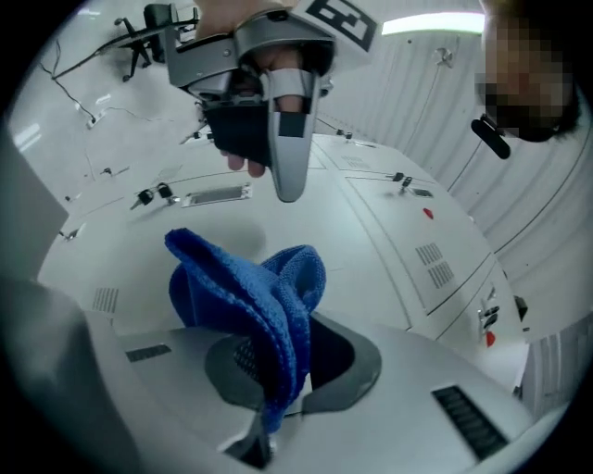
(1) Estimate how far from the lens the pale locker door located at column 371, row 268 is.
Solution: 0.140 meters
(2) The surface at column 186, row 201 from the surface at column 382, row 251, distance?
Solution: 0.284 meters
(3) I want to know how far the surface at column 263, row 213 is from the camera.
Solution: 0.174 meters
